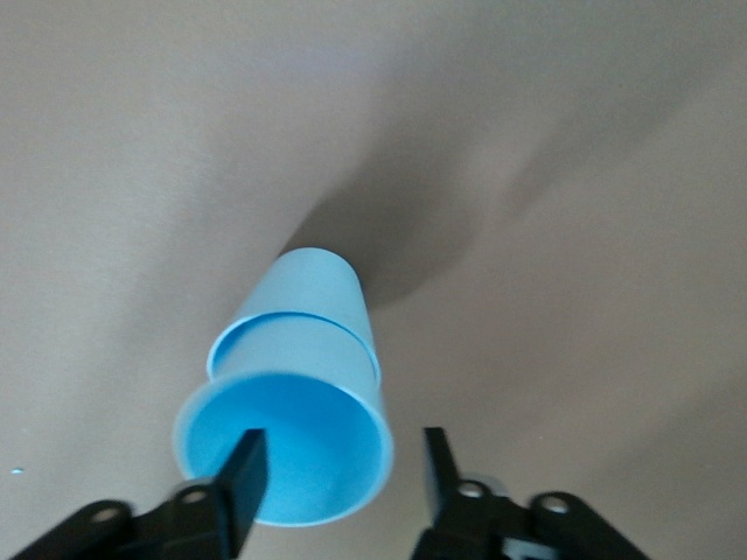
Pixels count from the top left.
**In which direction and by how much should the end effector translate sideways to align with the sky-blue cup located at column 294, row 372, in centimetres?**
Close to 1.5 centimetres left.

